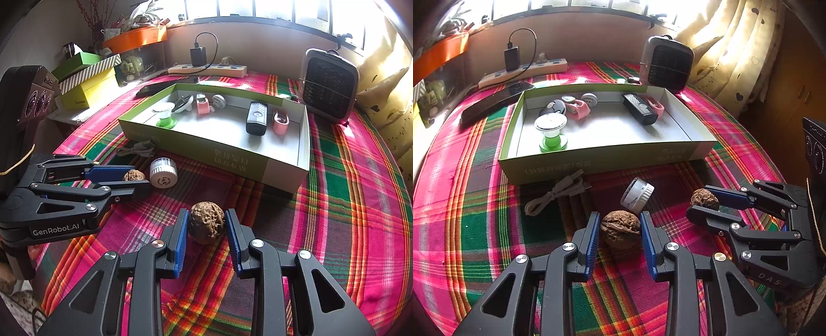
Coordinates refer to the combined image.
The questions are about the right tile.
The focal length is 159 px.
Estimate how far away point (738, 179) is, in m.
0.197
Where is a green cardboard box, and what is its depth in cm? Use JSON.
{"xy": [593, 160], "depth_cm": 13.7}
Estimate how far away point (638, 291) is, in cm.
9.8
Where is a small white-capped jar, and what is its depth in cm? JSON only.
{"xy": [637, 194], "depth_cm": 12.1}
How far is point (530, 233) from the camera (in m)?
0.110
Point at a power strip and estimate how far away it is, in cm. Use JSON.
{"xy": [524, 74], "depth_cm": 29.1}
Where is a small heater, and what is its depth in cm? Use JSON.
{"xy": [667, 64], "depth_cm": 26.9}
